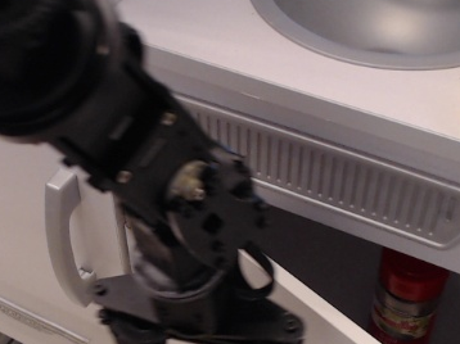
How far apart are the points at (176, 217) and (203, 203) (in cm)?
1.3
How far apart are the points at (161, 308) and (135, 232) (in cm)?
5.0
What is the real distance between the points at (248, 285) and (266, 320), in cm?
2.0
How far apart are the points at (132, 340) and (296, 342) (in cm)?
7.8
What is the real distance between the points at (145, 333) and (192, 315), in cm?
5.3
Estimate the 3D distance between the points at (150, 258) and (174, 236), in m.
0.030
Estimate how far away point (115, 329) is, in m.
0.375
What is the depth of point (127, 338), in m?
0.374
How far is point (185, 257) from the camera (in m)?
0.297
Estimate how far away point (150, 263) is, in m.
0.319
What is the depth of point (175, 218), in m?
0.260
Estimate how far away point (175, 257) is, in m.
0.293
